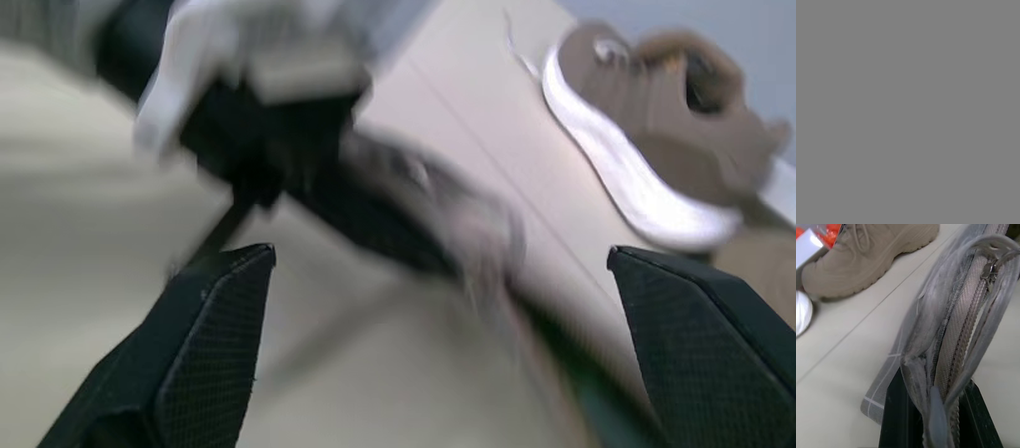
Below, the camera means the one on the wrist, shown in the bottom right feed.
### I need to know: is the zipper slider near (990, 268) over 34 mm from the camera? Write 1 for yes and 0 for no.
1

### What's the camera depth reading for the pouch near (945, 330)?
65 mm

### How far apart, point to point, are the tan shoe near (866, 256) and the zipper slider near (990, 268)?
257 mm

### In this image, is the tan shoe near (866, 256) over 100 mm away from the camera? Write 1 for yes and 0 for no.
1

